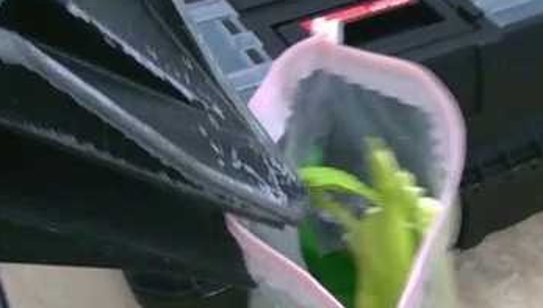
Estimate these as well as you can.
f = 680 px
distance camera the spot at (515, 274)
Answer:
I'd estimate 55.0 centimetres.
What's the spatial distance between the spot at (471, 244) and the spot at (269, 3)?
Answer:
My estimate is 26.2 centimetres.
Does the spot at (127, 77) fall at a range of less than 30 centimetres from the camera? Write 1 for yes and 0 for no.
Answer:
1
